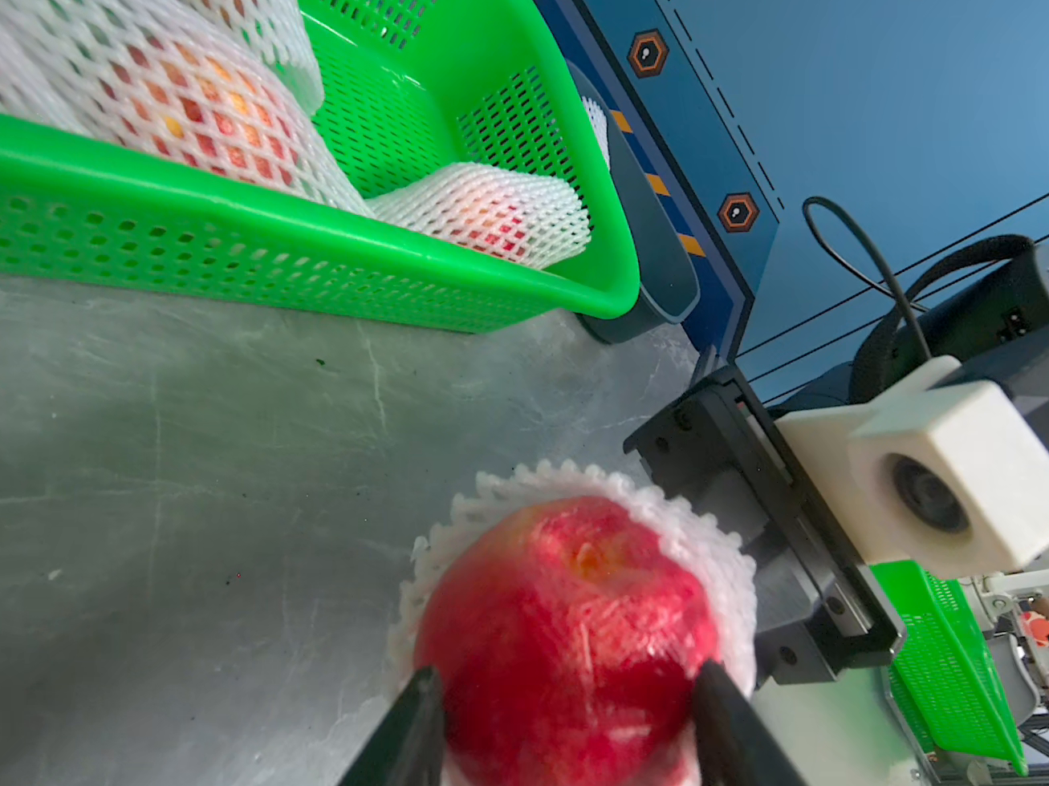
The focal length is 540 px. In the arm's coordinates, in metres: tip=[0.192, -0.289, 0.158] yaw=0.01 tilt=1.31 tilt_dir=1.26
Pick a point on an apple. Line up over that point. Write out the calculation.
Apple: pixel (562, 666)
Spot straight below the gripper: (573, 692)
Offset right in the picture ≈ -0.013 m
Offset up in the picture ≈ 0.000 m
Picture right, in the arm's axes = (cos(yaw), sin(yaw)) = (cos(0.01), sin(0.01)) = (1.000, 0.010)
Picture up, in the arm's axes = (-sin(yaw), cos(yaw)) = (-0.010, 1.000)
Move = offset right × picture right + offset up × picture up = -0.013 × (1.000, 0.010) + 0.000 × (-0.010, 1.000) = (-0.013, 0.000) m
Goal = tip + move = (0.192, -0.289) + (-0.013, 0.000) = (0.179, -0.289) m
Distance to move = √((-0.013)² + 0.000²) = 0.013 m
Lined up before the move (within 0.02 m)? 0.013 < 0.02, so yes
